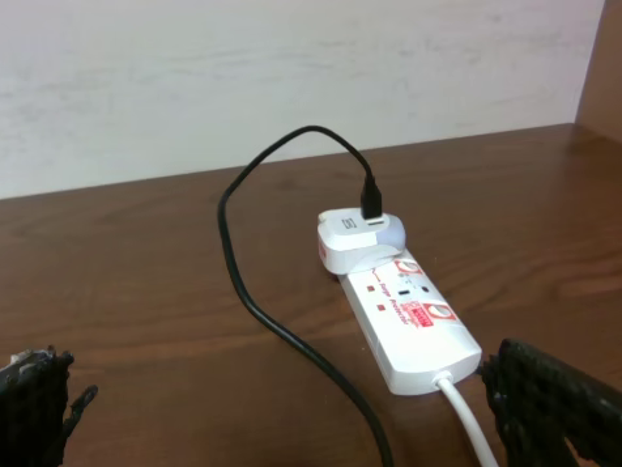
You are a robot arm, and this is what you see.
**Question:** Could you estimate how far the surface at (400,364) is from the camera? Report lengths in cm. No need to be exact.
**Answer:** It's roughly 27 centimetres from the lens.

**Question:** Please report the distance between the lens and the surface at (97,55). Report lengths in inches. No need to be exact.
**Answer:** Approximately 20 inches.

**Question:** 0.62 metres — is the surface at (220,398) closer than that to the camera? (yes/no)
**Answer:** Yes

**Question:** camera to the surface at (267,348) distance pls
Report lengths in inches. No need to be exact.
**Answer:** 12 inches or so.

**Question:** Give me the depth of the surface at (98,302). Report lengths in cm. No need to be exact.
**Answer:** Close to 36 centimetres.

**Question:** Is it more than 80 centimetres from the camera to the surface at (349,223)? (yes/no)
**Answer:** No

